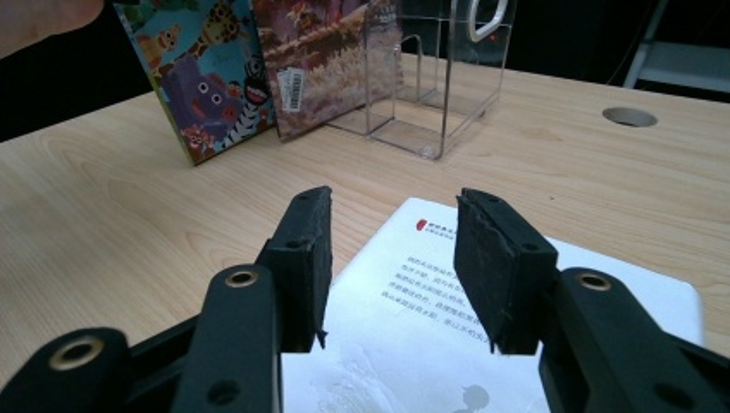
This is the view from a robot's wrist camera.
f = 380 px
What's the depth to the point at (722,155) (cm)? Just the number.
32.2
How far off is the point at (582,98) from whoever took this picture (cm)? Just the number.
43.2
Estimate the true distance between the point at (54,135) and the point at (615,329). Report lengths in cm. Just the number.
55.0
Which is at a greater distance from the camera, the point at (54,135) or the point at (600,210)?
point at (54,135)
how far is it the point at (722,155) to the point at (600,210)
Report lengths in cm. Just the number.
15.3
Can you tell how far the point at (448,362) is from the camera (cm)? Just the number.
14.5
Please give distance of the point at (291,147) from the point at (582,98). Report lengths in cm. Just the number.
33.8
